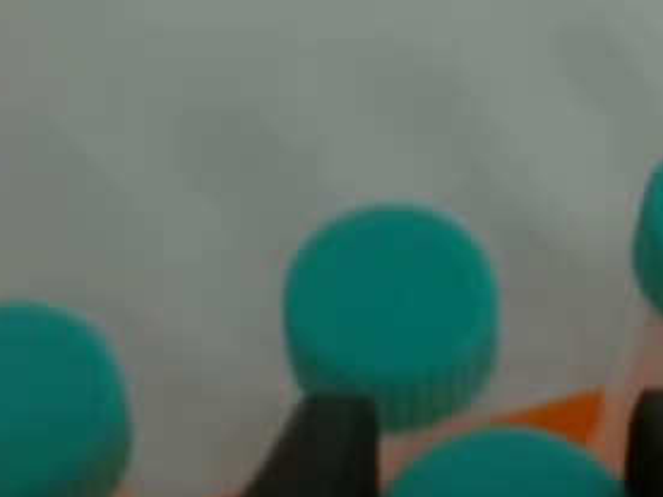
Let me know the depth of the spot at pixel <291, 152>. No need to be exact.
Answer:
30 centimetres
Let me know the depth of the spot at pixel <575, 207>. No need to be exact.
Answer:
29 centimetres
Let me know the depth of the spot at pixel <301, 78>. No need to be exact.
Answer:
31 centimetres
